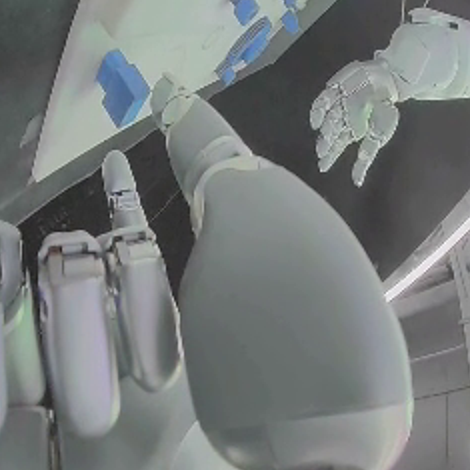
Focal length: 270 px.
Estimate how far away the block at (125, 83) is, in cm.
12.2
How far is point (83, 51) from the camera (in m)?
0.097
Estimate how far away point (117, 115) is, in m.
0.120
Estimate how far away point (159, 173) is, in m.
0.883
